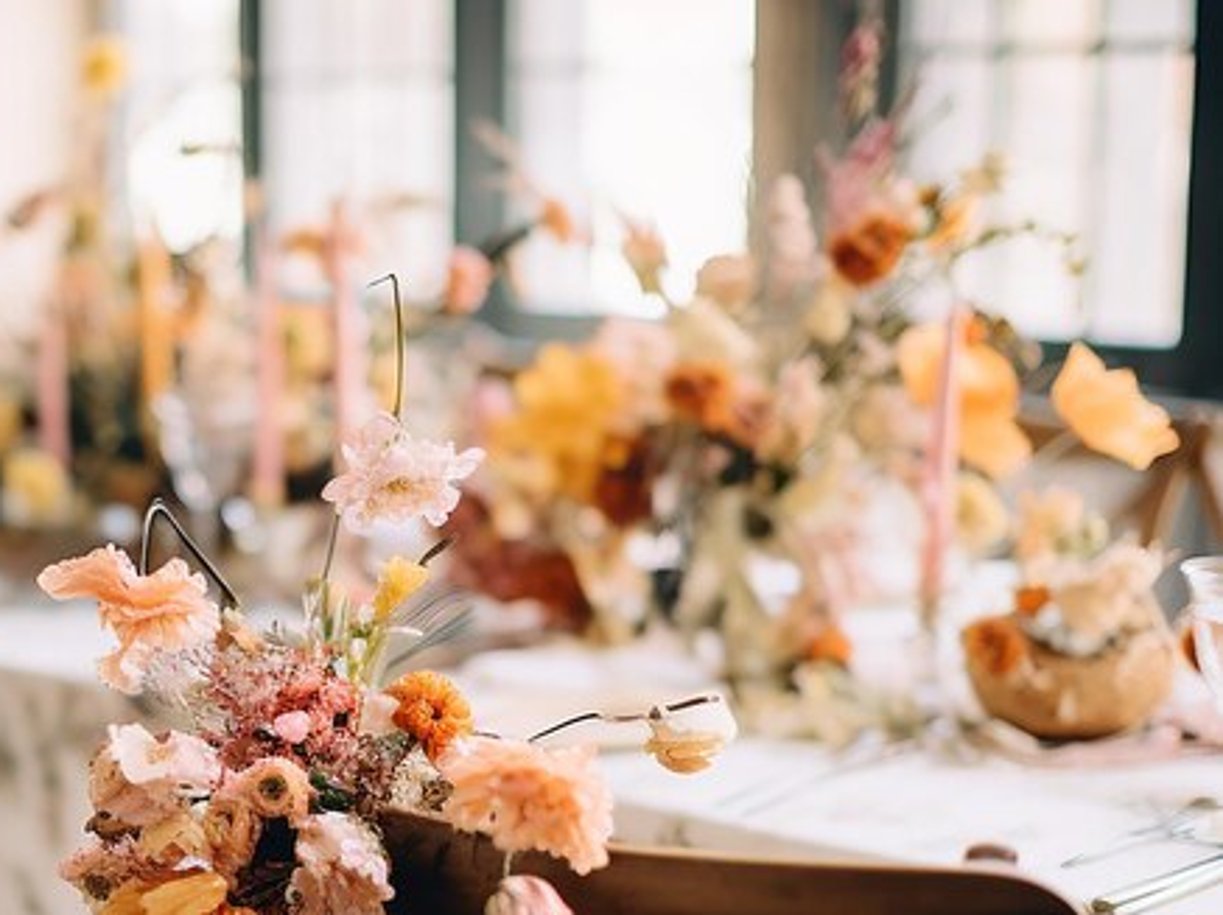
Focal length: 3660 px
1. To pick up the candle at 941,471, how wide is it across?
My estimate is 2 cm.
2. I'm wondering whether the bowl of flowers is less wide than 36 cm.
Yes
3. I'd like the real length of the candle at 941,471, please.
I make the candle at 941,471 about 26 cm.
4. What's the as-the-crow-flies distance from the candle at 941,471 to the bowl of flowers at 1076,630?
Roughly 20 cm.
5. Along the viewing direction, how far away is the candle at 941,471?
The depth is 292 cm.
